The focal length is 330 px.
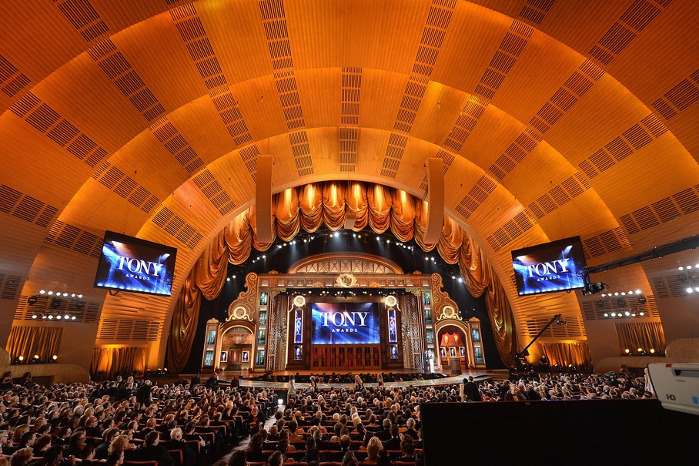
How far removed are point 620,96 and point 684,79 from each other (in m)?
1.61

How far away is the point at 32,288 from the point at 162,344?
6475 millimetres

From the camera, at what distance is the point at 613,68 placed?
8.30 m

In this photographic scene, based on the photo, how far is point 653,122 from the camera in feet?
30.8

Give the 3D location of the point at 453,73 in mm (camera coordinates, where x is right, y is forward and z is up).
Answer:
(3415, 10781, 5217)

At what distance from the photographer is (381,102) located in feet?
44.0

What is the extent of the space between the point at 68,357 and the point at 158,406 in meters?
7.16

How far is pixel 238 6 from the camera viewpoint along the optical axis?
30.3ft

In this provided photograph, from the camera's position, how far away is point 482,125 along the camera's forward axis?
13.2 metres

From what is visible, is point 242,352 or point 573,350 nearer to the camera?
point 573,350

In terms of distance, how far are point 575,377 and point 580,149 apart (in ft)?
27.1

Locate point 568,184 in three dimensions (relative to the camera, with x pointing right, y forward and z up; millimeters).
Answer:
(8448, 12703, 1871)

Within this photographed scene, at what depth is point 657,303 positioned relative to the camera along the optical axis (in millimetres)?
11258

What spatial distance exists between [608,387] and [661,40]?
8.44m

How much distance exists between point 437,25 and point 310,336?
18.9 m

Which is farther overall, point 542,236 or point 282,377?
point 282,377

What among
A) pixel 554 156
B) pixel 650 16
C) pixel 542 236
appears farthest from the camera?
pixel 542 236

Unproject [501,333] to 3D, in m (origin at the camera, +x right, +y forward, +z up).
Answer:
(9.10, 19.72, -6.04)

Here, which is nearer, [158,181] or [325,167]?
[158,181]

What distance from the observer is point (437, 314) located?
73.9ft

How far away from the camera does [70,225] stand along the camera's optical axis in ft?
38.5

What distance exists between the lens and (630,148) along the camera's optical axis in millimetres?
10070

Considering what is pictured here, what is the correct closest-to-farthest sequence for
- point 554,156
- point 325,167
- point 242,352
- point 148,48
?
point 148,48 → point 554,156 → point 325,167 → point 242,352
